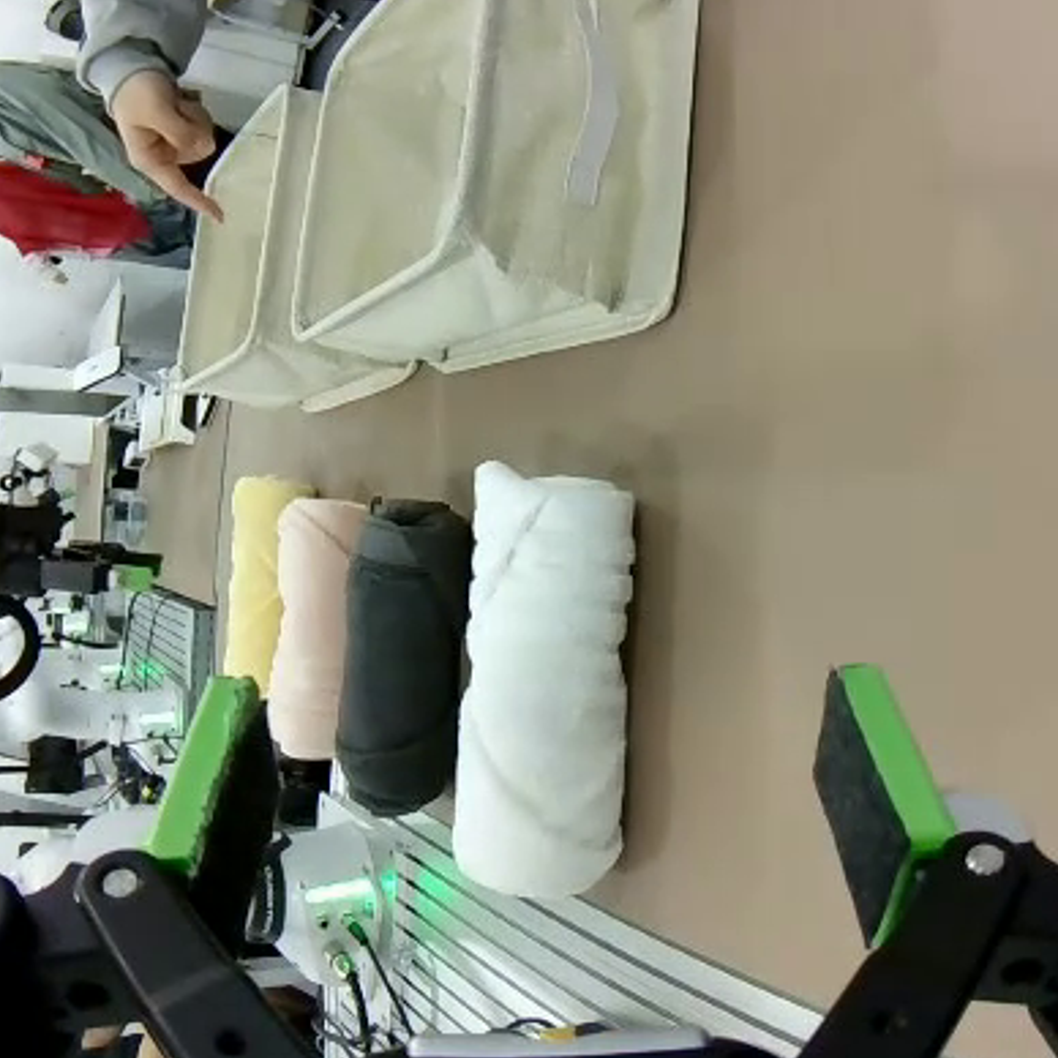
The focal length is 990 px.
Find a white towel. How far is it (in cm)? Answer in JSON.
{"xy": [546, 696], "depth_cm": 46.0}
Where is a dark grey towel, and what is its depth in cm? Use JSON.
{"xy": [407, 598], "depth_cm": 61.3}
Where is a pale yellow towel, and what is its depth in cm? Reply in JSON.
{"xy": [254, 598], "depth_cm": 90.8}
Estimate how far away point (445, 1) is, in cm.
59.4
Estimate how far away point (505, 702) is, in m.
0.463
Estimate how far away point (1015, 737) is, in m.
0.313
